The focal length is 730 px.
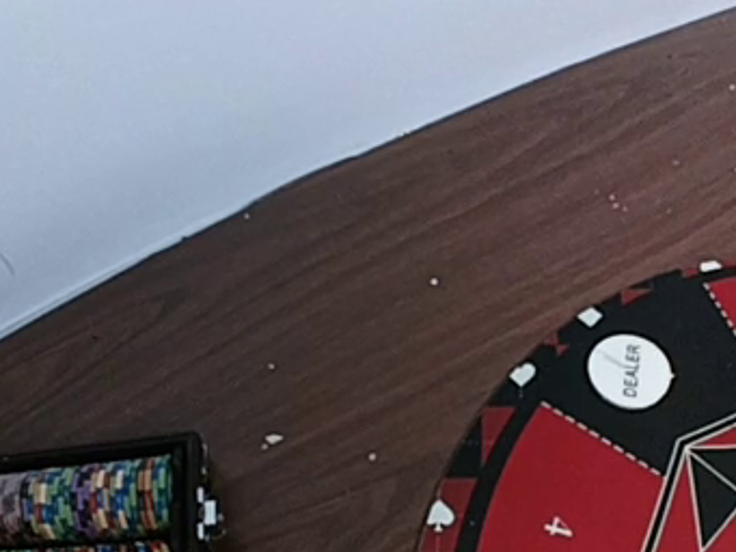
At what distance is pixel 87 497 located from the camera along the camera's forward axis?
1.044ft

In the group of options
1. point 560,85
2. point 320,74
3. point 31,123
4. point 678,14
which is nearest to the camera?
point 31,123

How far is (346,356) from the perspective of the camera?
41.2 centimetres

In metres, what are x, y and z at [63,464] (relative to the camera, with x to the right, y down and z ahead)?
(-0.158, 0.094, 0.344)

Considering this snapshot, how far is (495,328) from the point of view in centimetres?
41.4

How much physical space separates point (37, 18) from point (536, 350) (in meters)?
0.34

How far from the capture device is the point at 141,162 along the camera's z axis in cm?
45.7

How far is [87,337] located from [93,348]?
11 millimetres

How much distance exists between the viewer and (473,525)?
33.4 centimetres

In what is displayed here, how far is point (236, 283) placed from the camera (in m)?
0.46

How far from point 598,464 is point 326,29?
0.32m

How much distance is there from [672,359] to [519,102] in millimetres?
261

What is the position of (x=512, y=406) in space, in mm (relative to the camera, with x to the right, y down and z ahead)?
(77, 69, 376)

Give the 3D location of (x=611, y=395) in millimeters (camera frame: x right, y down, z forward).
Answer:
(131, 63, 371)

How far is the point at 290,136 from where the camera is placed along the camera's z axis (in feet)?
1.66

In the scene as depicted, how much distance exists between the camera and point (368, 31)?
484 mm

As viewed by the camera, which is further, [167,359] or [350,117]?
[350,117]

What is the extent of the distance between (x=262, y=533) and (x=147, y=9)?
0.30m

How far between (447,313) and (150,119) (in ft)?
0.73

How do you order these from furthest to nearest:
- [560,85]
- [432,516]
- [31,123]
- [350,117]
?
[560,85]
[350,117]
[31,123]
[432,516]

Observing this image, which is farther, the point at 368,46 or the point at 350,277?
the point at 368,46

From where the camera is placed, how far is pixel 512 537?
1.072 ft

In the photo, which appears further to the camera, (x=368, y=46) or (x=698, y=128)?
(x=698, y=128)
